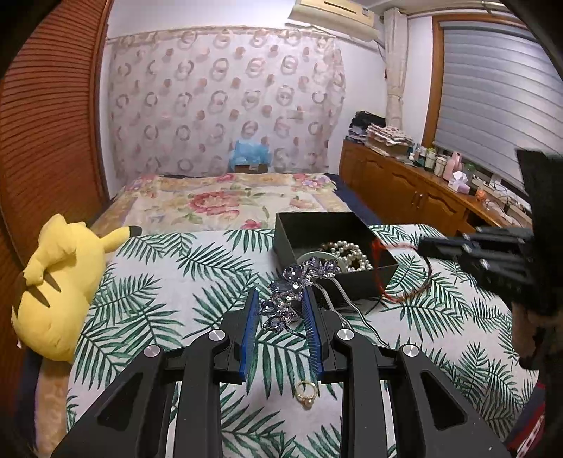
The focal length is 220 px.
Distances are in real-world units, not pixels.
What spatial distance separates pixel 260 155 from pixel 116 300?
76.13 inches

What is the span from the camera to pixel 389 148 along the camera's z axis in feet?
5.00

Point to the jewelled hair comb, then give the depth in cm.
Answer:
[294, 294], 13.0 cm

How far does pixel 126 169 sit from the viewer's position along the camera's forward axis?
1672 mm

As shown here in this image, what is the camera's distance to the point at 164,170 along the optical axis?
1.81 meters

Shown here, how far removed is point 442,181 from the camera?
1.19 m

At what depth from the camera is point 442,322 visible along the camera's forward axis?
8.89 inches

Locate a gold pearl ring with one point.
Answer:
(307, 390)

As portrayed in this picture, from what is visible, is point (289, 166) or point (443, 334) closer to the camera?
point (443, 334)

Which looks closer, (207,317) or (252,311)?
(252,311)

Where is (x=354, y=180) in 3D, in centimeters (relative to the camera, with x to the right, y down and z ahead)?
(73.5, -59.7, 203.3)

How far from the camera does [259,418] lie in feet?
0.45

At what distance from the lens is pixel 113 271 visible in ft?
0.80

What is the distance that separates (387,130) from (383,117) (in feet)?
1.47

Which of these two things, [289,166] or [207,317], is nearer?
[207,317]

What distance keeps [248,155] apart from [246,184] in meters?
0.78

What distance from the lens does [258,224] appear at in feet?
3.04

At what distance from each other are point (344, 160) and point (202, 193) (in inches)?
64.18

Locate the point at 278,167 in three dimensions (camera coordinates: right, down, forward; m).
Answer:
(-0.028, -0.723, 2.102)

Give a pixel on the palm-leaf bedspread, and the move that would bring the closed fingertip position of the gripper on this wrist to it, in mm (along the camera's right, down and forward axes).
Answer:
(169,278), offset (-147, 17, 125)
